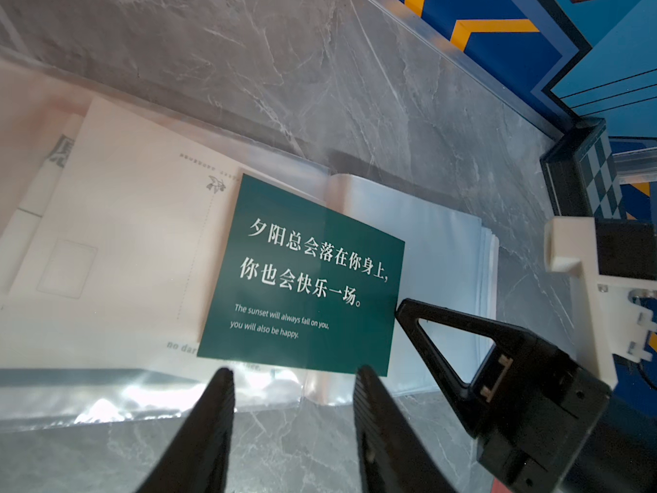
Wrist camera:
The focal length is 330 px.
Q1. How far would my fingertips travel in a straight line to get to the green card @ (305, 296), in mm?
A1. I estimate 108 mm.

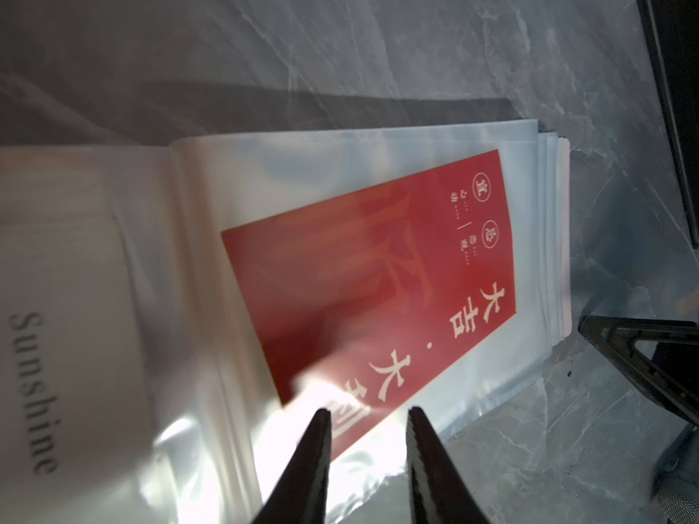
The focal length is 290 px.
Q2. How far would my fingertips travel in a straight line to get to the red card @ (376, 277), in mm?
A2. I estimate 51 mm.

